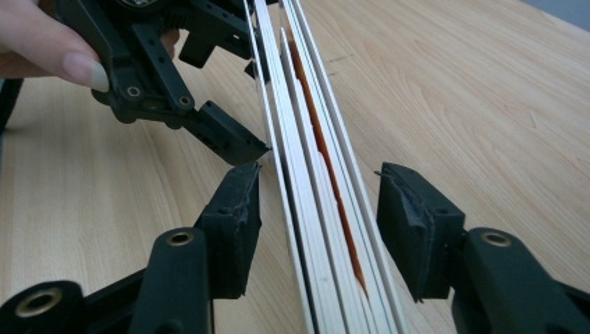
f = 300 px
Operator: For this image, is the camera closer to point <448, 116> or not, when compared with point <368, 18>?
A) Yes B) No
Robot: A
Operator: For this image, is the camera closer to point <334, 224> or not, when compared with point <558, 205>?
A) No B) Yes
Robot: B
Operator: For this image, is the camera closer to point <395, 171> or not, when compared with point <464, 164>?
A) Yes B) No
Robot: A
